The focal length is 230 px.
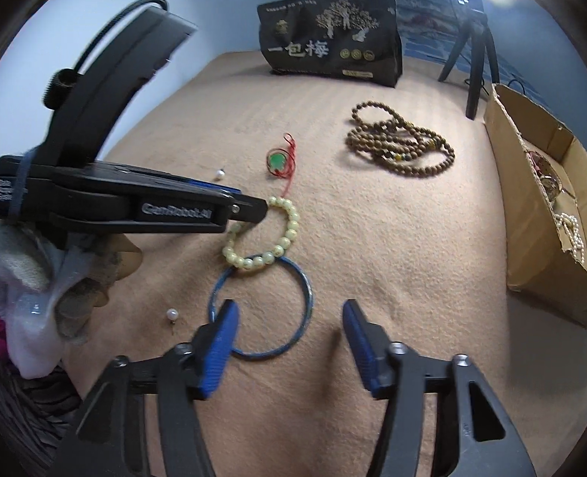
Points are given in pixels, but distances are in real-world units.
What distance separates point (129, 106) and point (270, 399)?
0.570 meters

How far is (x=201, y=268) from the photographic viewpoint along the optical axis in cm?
16.6

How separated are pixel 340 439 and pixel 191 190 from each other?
0.150 metres

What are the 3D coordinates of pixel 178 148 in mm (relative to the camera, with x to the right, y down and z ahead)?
(-152, -121, 264)

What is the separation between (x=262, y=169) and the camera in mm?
207

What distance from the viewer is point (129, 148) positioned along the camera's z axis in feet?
1.044

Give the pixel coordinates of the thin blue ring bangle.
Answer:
(259, 306)

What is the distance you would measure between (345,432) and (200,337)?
3.84 inches

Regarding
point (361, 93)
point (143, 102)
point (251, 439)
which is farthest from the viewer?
point (143, 102)

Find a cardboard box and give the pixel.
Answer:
(534, 204)

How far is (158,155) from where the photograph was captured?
0.881ft

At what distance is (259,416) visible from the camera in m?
0.106

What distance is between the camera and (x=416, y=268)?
134mm

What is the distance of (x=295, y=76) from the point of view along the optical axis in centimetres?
32.1

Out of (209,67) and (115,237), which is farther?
(209,67)

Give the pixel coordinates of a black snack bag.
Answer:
[332,44]

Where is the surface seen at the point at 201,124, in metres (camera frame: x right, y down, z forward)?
(-0.133, -0.166, 0.286)

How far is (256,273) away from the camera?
0.506 feet

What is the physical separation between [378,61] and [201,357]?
0.373m

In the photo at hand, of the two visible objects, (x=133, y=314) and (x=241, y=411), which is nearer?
(x=241, y=411)
